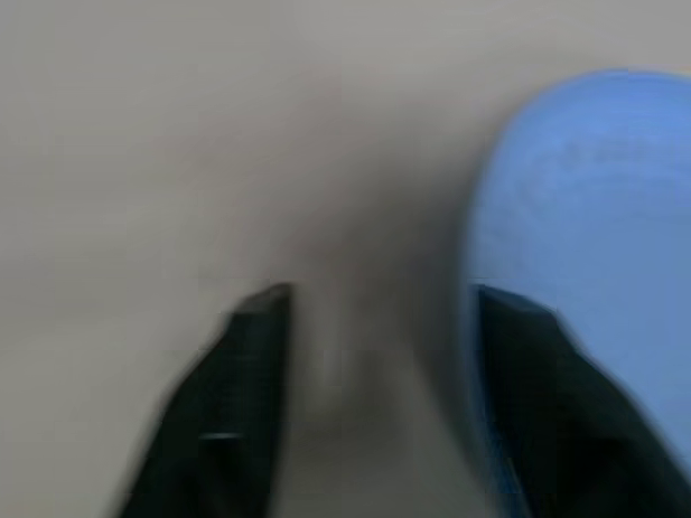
**Question:** camera to the point at <341, 369> distance pls
**Answer:** About 10.2 centimeters

**Question:** Between the point at <336, 265> and the point at <251, 357>, what's closest to the camera?
**Answer:** The point at <251, 357>

**Question:** what is distance between the point at <366, 121> and the point at <613, 156>
**Answer:** About 8.2 centimeters

**Question:** Please tell me the depth of the point at <584, 177> as seen from the camera.
**Answer:** About 13.7 centimeters

**Question:** What depth does the camera see the point at <366, 121> at?
**Answer:** About 12.6 centimeters

**Question:** Could you estimate how far the point at <590, 203> is from the camera?
**Answer:** About 13.6 centimeters

**Question:** Depth reading at the point at <613, 156>?
**Answer:** About 14.2 centimeters

